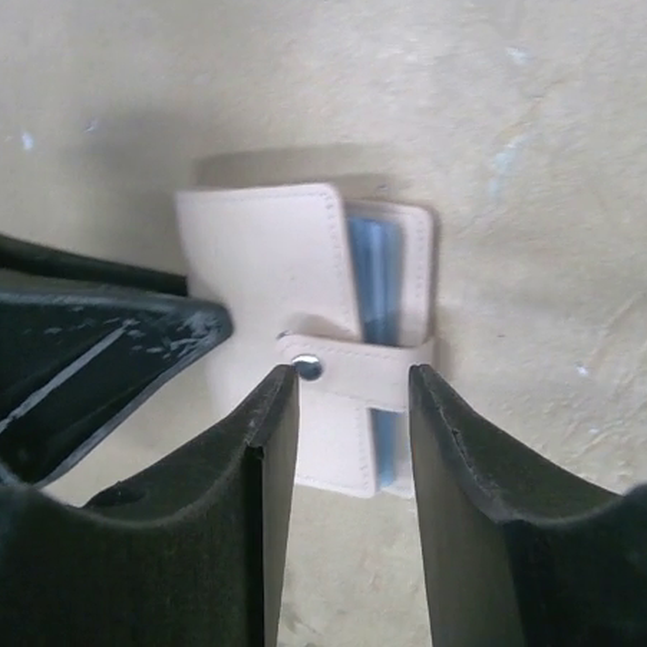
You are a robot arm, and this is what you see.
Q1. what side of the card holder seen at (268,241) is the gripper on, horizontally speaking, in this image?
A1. Right

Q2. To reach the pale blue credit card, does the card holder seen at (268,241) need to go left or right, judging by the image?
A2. Right

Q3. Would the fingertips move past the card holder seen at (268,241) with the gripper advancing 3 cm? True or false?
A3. False

